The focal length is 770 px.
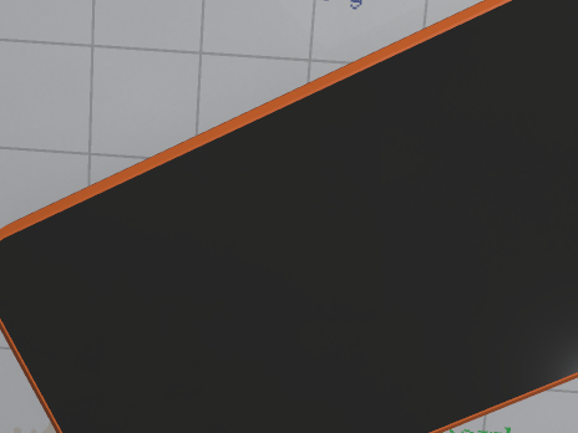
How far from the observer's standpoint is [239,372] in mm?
155

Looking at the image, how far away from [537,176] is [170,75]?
74 mm

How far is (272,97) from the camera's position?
0.503 ft

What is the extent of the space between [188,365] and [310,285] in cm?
3.0

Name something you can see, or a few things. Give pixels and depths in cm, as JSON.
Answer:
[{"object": "phone", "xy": [411, 234], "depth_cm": 15.0}]

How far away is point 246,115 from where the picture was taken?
0.482ft

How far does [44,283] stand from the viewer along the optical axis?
0.15m

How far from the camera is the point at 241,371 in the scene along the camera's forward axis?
0.15 meters

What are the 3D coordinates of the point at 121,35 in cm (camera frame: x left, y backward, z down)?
(3.3, -15.1, -3.6)

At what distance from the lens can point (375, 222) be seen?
150mm

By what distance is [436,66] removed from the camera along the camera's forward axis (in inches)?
5.69

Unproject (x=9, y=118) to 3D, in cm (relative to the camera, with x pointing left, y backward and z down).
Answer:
(5.7, -15.3, -2.0)

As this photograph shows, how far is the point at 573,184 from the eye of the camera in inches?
5.86

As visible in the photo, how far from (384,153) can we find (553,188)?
0.03m
